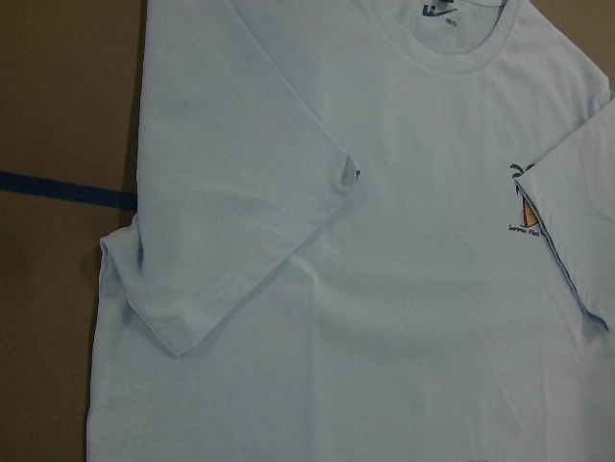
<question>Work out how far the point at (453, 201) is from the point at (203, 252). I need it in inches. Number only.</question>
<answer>8.4</answer>
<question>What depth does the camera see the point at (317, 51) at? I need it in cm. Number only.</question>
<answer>33.4</answer>
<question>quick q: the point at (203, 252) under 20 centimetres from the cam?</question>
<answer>no</answer>
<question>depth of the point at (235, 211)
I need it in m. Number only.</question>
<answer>0.293</answer>
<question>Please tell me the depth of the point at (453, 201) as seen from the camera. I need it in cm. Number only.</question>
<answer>37.7</answer>
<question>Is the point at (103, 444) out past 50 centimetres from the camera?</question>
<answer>no</answer>
